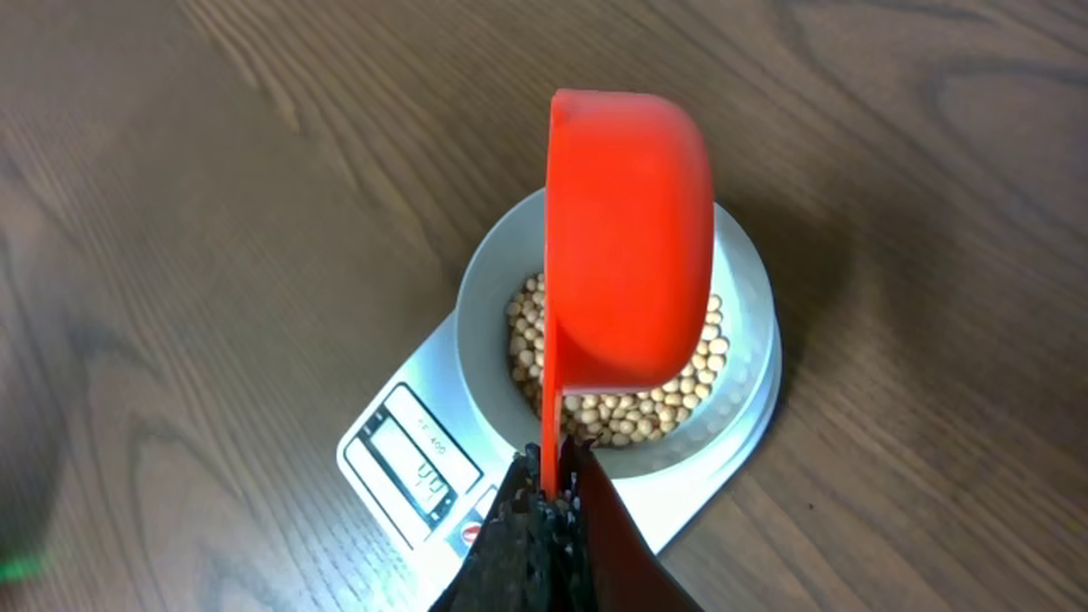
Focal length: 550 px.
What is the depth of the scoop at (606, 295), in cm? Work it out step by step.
Physical span ≈ 2.8 cm
Opposite edges: (545, 294), (707, 298)
Apparent span = √((707 - 545)² + (298 - 294)²) = 162 px
Distance = focal length × physical span / apparent span = 550 × 2.8 / 162 = 9.5 cm
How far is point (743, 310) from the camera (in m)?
0.20
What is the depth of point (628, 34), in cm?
33.3
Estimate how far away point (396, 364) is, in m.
0.32
